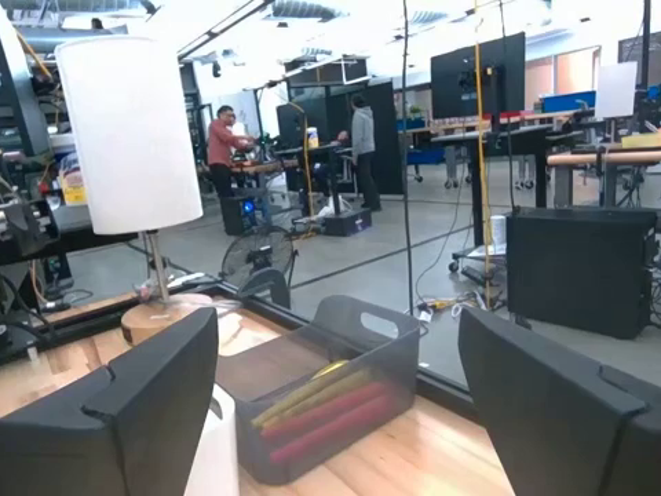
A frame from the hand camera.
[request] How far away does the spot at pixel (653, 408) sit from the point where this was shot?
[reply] 6.4 centimeters
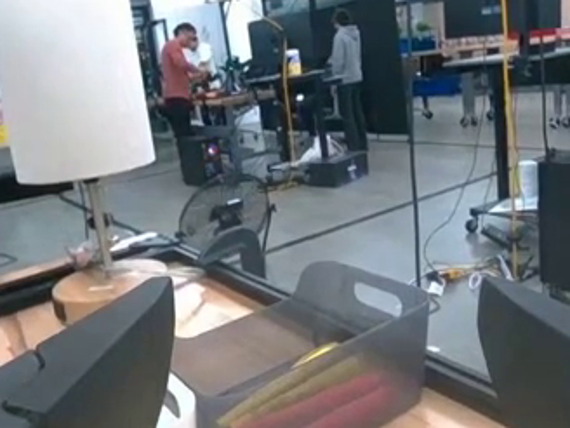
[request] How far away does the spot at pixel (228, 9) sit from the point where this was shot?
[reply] 502.6 centimeters
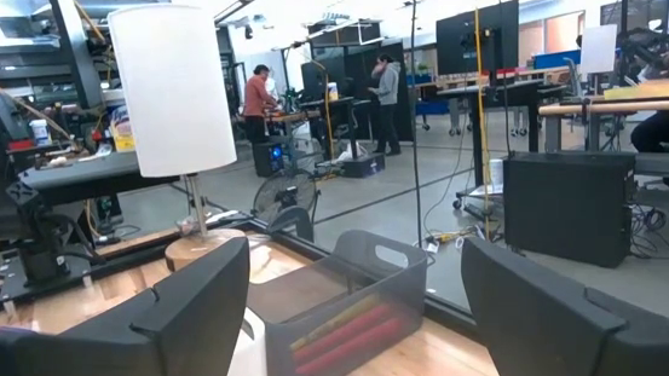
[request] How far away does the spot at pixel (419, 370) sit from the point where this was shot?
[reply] 37.4 centimeters
